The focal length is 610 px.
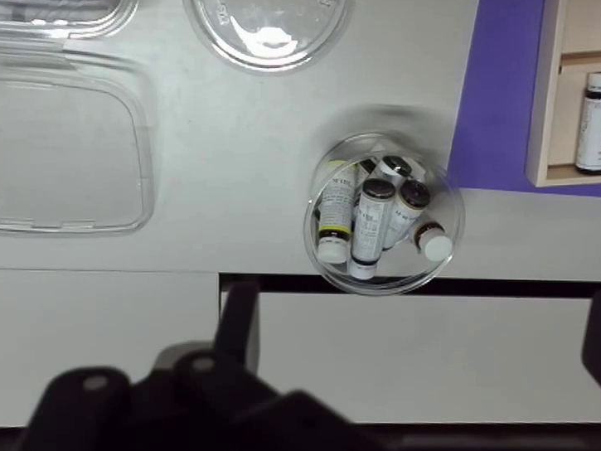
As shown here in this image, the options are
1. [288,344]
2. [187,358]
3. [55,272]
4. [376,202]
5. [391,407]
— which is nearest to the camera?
[187,358]

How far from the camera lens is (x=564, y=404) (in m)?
0.627

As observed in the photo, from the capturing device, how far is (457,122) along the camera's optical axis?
485 millimetres

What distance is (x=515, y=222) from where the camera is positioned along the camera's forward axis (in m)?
0.528

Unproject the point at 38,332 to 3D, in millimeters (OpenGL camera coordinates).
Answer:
(-234, -96, -547)

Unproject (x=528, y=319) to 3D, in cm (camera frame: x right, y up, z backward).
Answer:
(21.8, -9.0, -57.6)

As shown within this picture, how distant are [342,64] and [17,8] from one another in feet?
0.761

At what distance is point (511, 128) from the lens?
489mm

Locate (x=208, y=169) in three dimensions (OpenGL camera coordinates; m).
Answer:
(-0.074, 0.045, -0.492)

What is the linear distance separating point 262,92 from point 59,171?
17.2 cm

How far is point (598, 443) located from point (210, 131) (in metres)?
0.520

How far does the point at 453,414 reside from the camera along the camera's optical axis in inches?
24.54

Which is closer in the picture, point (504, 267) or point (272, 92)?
point (272, 92)

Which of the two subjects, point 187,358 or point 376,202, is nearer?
point 187,358

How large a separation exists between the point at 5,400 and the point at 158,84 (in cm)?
34.2

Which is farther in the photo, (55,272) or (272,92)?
(55,272)

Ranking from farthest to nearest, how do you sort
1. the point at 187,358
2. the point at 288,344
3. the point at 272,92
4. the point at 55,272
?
the point at 288,344, the point at 55,272, the point at 272,92, the point at 187,358

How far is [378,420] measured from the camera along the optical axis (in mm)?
622

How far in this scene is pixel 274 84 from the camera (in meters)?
0.466

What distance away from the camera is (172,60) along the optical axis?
45.4cm

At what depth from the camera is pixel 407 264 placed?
51.3 centimetres

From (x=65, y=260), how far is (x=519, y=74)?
1.309ft
